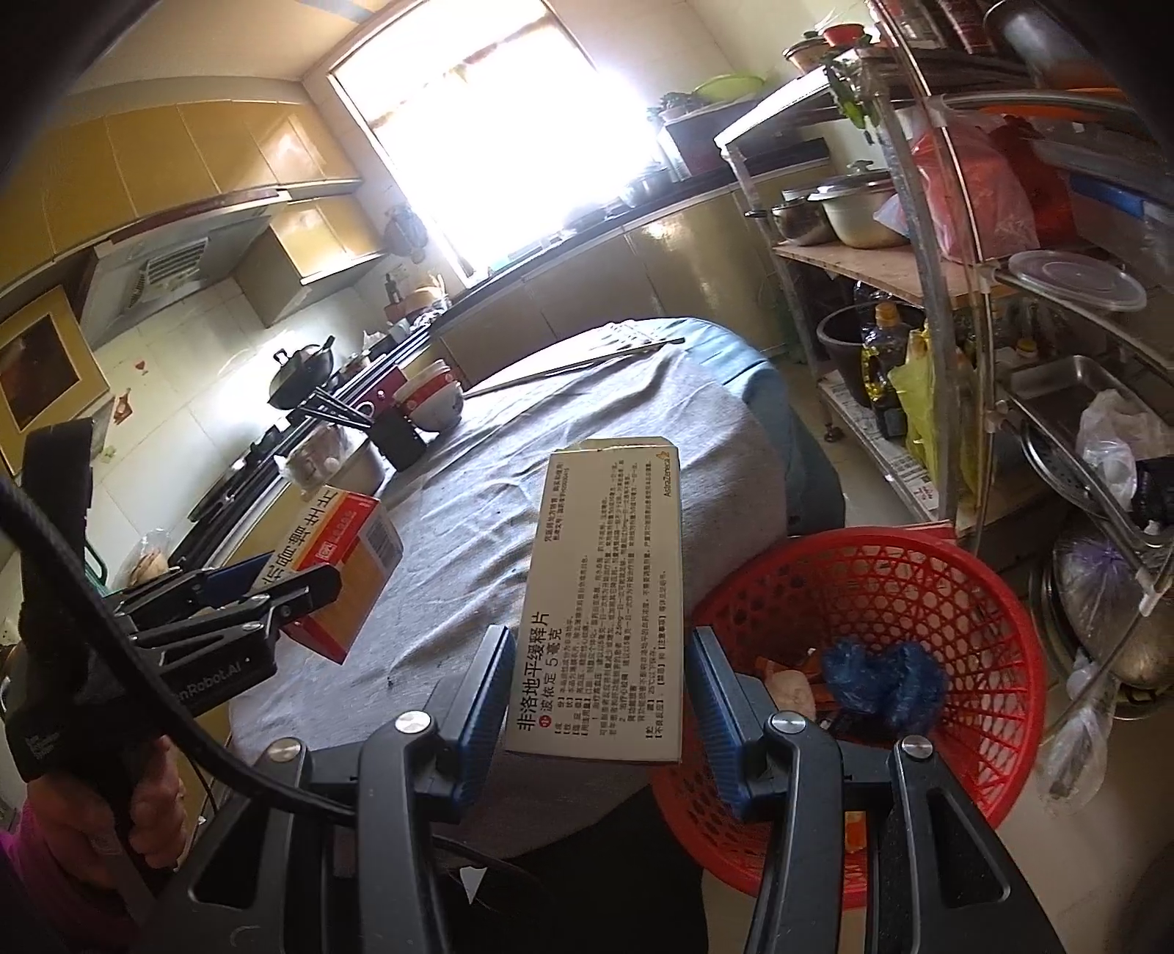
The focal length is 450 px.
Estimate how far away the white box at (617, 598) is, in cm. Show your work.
Actual size: about 4.4 cm
Opposite edges: (526, 594), (683, 601)
Apparent size = sqrt((683 - 526)^2 + (601 - 594)^2) = 157 px
Depth = focal length * actual size / apparent size = 450 * 4.4 / 157 = 12.6 cm
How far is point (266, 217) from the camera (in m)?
1.063
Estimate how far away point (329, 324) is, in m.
1.807
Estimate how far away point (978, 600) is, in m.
0.204
